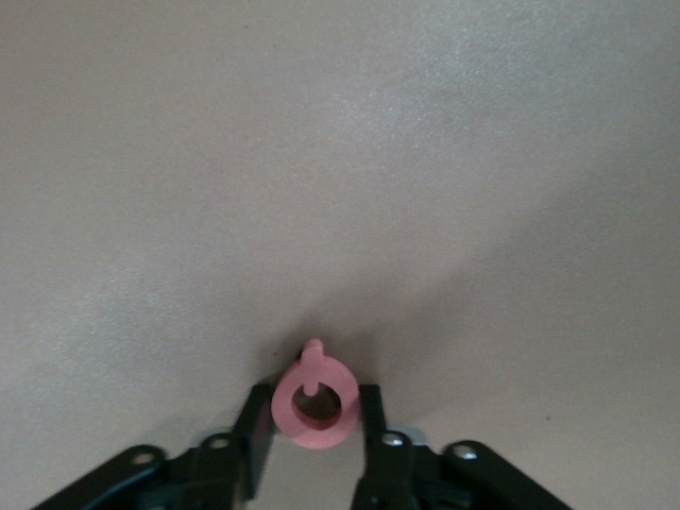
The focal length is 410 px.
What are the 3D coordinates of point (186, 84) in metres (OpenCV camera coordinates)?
(-0.056, -0.062, 0.147)

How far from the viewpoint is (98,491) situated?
0.095 meters

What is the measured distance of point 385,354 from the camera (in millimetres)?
156

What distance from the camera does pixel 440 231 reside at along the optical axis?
0.496 ft

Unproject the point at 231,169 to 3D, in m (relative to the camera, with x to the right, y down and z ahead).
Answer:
(-0.041, -0.032, 0.150)

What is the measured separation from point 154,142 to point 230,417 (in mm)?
108

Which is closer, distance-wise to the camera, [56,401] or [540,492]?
[540,492]

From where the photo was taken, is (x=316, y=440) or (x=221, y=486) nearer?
(x=221, y=486)

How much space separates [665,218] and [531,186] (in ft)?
0.167

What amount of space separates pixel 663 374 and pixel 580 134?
0.097 metres

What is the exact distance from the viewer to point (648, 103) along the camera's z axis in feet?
0.478

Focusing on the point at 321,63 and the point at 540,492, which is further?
the point at 321,63

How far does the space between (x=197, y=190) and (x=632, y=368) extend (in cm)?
17.7

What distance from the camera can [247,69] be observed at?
14.7cm

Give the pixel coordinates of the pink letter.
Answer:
[311,400]

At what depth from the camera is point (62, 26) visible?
146mm

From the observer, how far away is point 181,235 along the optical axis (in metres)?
0.153

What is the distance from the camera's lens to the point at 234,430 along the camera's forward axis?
125 millimetres
